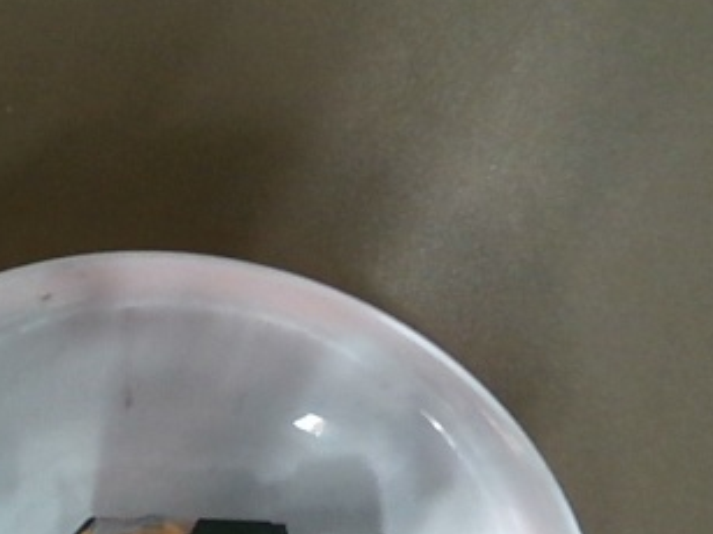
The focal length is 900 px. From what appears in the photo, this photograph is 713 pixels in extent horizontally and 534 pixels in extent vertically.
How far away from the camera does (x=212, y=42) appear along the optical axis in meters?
0.179

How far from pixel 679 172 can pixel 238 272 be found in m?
0.094

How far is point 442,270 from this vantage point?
190mm

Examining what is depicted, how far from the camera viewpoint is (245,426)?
0.613 feet

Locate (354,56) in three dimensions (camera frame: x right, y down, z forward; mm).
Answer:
(-1, -42, 182)

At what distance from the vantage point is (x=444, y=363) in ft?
0.583

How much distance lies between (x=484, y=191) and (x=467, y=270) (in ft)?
0.055

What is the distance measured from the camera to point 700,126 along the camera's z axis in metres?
0.191

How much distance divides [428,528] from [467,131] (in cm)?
8.4

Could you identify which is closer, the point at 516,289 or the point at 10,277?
the point at 10,277

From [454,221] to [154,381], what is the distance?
7.0 centimetres

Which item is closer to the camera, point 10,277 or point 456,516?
point 10,277

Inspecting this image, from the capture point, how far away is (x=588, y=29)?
186 millimetres

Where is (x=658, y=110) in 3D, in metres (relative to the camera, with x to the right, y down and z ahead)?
(0.062, -0.032, 0.190)

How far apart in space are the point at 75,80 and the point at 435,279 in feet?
0.276

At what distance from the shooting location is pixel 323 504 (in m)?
0.190

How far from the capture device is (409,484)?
0.189 m

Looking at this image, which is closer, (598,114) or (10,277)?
(10,277)

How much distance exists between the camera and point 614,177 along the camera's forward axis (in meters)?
0.191

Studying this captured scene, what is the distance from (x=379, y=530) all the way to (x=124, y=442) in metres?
0.057

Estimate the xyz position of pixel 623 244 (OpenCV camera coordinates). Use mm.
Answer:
(56, -4, 193)
